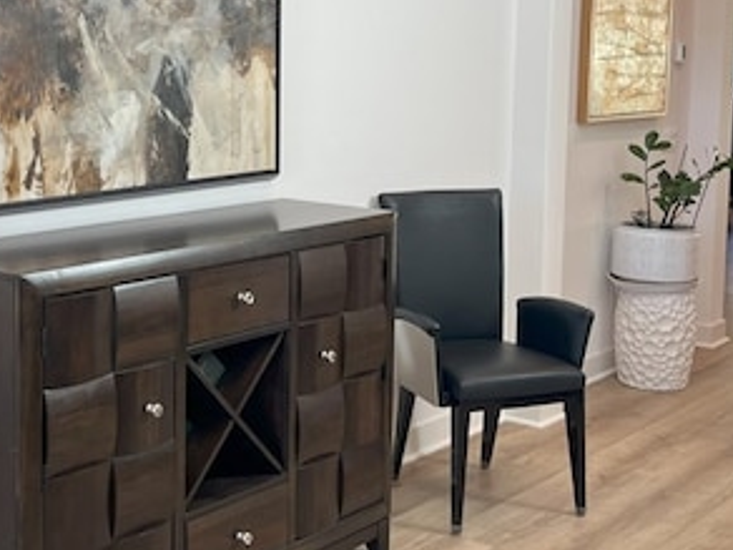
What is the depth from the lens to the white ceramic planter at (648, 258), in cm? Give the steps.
Opposite edges: (609, 253), (697, 257)
Physical size across the view: about 36.2 cm
Apparent size = sqrt((697 - 609)^2 + (257 - 253)^2) = 88 px
Focal length: about 1150 px
Distance from the camera = focal length * physical size / apparent size = 1150 * 36.2 / 88 = 473.1 cm
